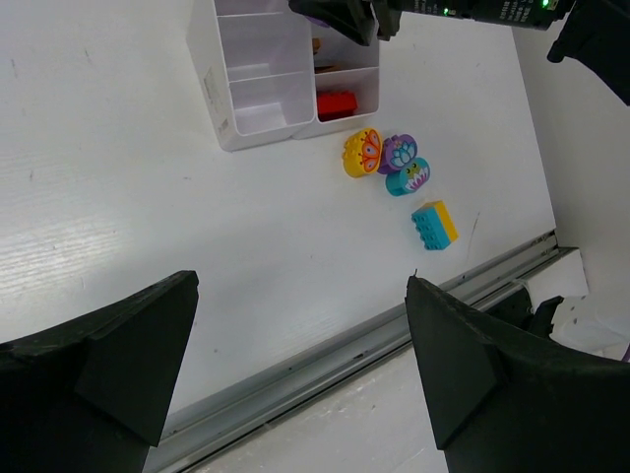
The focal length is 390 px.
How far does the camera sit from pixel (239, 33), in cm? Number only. 38.4
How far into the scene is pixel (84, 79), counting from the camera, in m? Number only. 0.386
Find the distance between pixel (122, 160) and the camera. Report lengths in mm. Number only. 399
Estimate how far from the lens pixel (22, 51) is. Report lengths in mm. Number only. 363
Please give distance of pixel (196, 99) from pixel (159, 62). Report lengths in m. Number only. 0.052
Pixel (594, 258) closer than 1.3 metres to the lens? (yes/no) Yes
